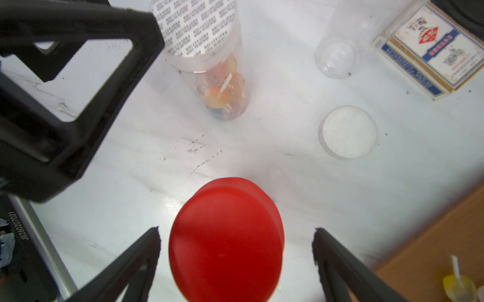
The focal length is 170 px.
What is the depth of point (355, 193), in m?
0.18
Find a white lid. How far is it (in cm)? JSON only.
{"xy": [348, 131], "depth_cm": 18.2}
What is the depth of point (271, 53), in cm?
21.8
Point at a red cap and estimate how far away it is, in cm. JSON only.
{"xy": [226, 245], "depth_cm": 9.0}
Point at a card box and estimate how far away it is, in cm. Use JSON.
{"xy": [429, 44], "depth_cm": 17.9}
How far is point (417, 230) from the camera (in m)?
0.17
